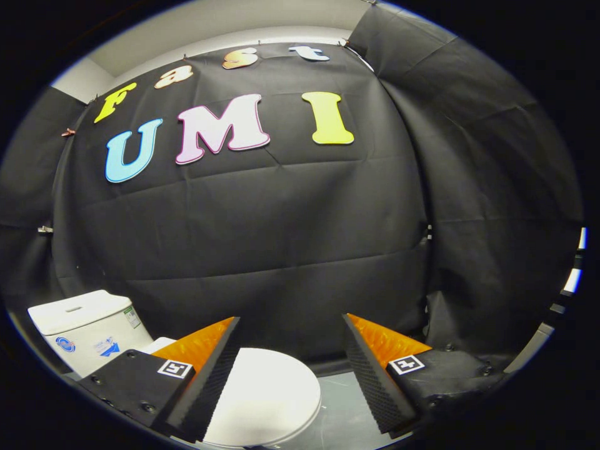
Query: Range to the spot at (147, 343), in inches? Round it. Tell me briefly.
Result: Looks like 13 inches.
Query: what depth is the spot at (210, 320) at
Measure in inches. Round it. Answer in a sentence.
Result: The spot at (210, 320) sits about 25 inches away.
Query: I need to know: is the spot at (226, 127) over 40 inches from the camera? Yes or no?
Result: no
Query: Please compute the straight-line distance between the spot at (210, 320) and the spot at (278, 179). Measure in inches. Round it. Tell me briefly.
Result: Just about 26 inches.
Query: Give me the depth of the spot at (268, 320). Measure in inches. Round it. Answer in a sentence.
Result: It's roughly 26 inches from the lens.
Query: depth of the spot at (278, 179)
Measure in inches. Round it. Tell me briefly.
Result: Roughly 26 inches.
